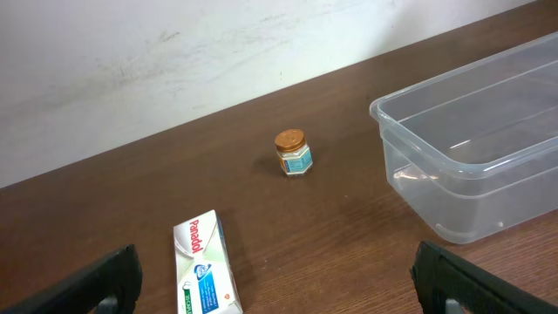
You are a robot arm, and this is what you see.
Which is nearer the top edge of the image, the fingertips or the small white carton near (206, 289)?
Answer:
The fingertips are closer to the top edge than the small white carton near (206, 289).
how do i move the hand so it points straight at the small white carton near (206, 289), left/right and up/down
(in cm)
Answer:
The offset is 6.4 centimetres left and 14.0 centimetres down.
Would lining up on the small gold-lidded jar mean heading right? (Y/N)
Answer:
Y.
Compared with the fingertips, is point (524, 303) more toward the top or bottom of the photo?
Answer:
Point (524, 303) is closer to the bottom edge than the fingertips.
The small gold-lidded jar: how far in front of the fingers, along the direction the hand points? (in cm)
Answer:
It's 25.8 centimetres.
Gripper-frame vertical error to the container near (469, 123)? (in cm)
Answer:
The gripper's vertical error to the container near (469, 123), expressed in its own frame, is 3.7 centimetres down.
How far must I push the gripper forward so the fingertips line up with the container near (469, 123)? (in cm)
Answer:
About 24.3 centimetres, forward only.
